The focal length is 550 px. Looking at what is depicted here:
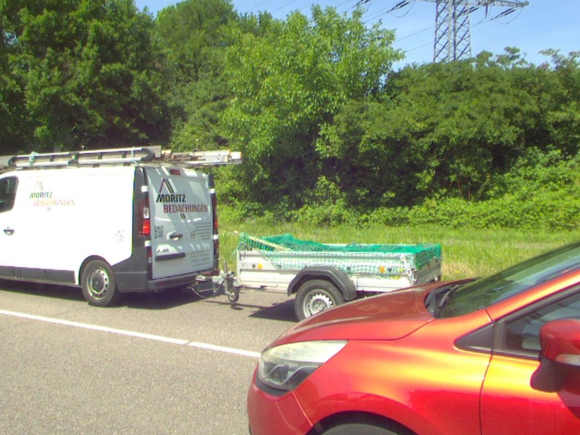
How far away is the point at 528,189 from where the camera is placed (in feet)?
58.8

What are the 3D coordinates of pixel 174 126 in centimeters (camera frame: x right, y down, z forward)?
(-557, -421, 2607)

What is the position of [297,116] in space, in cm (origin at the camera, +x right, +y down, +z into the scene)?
(23, -324, 1848)

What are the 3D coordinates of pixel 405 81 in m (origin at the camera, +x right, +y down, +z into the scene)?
(4.08, -4.69, 20.10)

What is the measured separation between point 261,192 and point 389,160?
20.2ft

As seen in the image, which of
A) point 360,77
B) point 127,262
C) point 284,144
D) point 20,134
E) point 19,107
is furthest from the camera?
point 20,134

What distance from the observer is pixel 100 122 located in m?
22.4

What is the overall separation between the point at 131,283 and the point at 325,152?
12713mm

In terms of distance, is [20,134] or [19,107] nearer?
[19,107]

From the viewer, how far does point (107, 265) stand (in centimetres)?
738

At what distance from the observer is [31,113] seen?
23.9 metres

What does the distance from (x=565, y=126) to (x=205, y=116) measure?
15.0 meters

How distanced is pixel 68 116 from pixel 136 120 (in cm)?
394

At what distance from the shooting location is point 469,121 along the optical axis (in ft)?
57.9

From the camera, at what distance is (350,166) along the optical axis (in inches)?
755

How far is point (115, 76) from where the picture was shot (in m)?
23.0

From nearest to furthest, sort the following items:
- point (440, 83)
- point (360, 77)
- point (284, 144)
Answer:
point (360, 77), point (284, 144), point (440, 83)

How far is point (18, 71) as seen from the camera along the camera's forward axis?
2176 cm

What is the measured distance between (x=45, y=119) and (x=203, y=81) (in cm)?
1082

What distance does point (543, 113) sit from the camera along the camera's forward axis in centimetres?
1960

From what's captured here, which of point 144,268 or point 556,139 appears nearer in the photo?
point 144,268

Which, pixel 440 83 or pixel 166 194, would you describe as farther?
pixel 440 83

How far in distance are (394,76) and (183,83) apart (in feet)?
53.2
